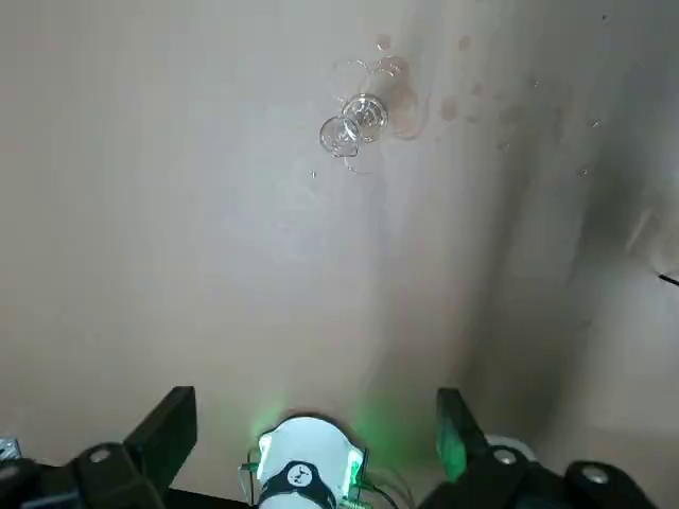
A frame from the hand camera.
Point (380, 107) lies at roughly 522 mm from the camera.
From point (350, 248) to point (458, 257) it is 154 mm.
From the viewpoint of this photo, point (408, 329) is 639 mm away.
The depth of point (228, 295) is 657 mm.
Point (458, 257) is at a depth of 584 mm.
